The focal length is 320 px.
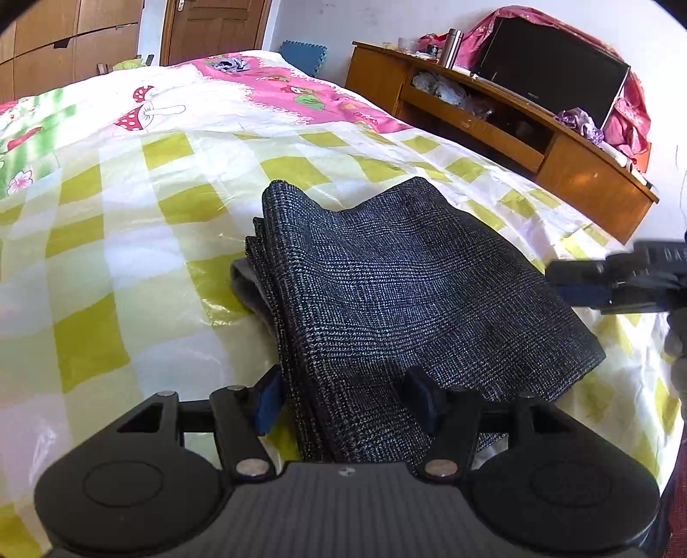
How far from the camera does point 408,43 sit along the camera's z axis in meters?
1.06

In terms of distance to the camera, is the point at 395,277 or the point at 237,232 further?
the point at 237,232

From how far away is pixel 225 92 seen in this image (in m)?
0.48

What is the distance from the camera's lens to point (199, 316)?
0.587 feet

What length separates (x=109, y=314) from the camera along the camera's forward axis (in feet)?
0.53

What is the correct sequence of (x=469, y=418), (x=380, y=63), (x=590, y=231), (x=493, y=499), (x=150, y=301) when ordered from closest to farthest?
(x=493, y=499) < (x=469, y=418) < (x=150, y=301) < (x=590, y=231) < (x=380, y=63)

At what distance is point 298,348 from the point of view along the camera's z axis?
0.471 ft

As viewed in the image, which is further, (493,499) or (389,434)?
(389,434)

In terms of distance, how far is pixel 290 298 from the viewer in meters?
0.15

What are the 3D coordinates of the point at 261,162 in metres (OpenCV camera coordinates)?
(-0.088, -0.140, 0.302)

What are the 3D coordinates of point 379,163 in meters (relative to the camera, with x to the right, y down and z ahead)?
(0.039, -0.163, 0.362)

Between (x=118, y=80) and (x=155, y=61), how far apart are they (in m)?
1.77

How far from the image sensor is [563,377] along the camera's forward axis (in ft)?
0.53

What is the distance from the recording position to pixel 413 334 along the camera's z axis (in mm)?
179

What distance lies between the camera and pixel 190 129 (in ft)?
1.07

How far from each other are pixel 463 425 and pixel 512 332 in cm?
13.5

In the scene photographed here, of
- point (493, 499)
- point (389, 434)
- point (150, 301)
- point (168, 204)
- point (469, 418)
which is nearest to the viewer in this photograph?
point (493, 499)

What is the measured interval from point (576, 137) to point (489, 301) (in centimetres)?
85.5

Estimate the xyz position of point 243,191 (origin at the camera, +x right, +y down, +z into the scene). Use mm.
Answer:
(-96, -100, 277)

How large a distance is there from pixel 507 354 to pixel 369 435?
10.4 centimetres

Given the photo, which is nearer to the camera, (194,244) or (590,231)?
(194,244)

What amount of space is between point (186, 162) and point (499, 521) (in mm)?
360

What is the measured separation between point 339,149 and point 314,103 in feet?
0.95
